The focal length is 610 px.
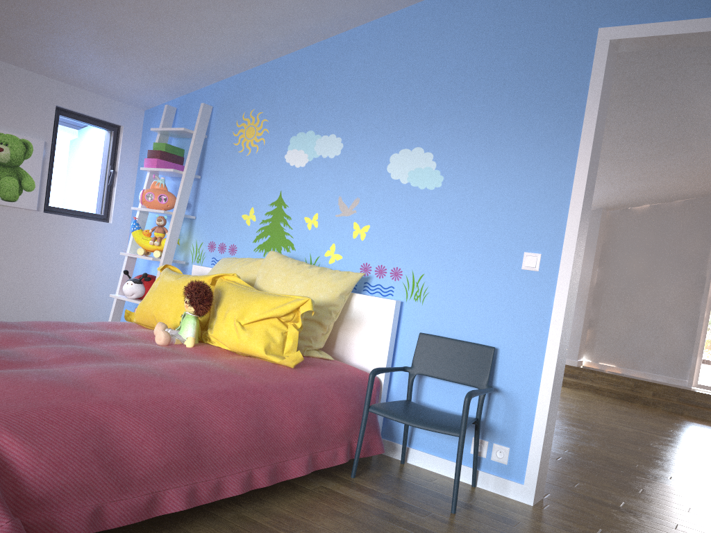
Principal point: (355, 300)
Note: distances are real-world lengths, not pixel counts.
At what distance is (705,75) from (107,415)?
444cm

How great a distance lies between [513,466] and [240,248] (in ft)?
6.84

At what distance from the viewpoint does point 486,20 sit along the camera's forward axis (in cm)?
298

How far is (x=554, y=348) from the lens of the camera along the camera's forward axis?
2.73m

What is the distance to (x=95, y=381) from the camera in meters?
2.00

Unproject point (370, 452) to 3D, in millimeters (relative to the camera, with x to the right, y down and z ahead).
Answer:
(70, 715, 2892)

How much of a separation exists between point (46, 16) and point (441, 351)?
8.69ft

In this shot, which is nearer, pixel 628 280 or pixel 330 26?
pixel 330 26

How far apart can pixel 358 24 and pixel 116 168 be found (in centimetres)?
205

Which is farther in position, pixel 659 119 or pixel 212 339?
pixel 659 119

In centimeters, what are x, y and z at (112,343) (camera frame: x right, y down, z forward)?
(-105, 19, 266)

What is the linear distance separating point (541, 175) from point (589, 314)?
6.65 m

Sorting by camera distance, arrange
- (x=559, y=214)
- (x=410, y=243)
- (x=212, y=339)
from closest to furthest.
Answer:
(x=559, y=214)
(x=212, y=339)
(x=410, y=243)

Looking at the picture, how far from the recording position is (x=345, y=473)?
9.28ft

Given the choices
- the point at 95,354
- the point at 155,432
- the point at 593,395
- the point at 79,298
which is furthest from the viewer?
the point at 593,395

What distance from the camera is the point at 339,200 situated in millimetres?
3440

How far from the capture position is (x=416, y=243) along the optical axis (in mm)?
3155

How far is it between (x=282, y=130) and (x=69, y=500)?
8.45 ft

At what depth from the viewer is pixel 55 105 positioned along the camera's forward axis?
392 cm

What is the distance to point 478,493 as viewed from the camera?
282cm

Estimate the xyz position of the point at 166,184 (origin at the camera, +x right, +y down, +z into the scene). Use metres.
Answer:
(-1.31, -0.80, 4.28)

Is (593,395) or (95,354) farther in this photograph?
(593,395)

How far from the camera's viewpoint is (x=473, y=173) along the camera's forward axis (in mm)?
2991
